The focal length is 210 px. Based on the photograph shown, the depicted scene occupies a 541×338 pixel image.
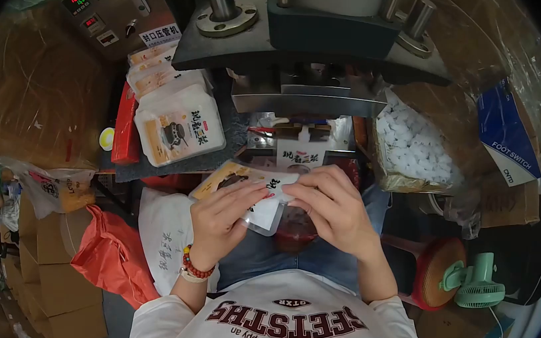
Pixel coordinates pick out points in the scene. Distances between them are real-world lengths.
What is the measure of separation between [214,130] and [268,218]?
0.23m

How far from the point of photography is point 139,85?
363 millimetres

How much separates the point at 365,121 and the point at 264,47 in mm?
340

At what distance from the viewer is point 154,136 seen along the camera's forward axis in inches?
15.08

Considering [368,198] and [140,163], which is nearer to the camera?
[140,163]

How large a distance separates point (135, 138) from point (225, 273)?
1.253 ft

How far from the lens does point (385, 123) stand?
0.37 meters

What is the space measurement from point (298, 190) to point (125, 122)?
420mm

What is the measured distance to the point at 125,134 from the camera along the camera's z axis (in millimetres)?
372

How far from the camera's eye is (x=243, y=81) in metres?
0.24

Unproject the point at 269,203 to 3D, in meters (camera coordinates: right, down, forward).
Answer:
(-0.001, 0.042, 0.248)

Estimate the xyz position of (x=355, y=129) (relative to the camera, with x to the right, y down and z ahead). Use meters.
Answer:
(0.179, -0.084, 0.400)

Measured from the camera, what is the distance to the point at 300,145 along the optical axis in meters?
0.37

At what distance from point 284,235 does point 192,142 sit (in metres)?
0.33

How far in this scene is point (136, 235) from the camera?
1.674 ft

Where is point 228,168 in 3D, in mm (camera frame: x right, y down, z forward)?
(-72, -1, 349)

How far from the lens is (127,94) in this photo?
394mm

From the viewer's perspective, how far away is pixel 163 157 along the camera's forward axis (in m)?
0.39

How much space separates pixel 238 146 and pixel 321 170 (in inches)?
9.03
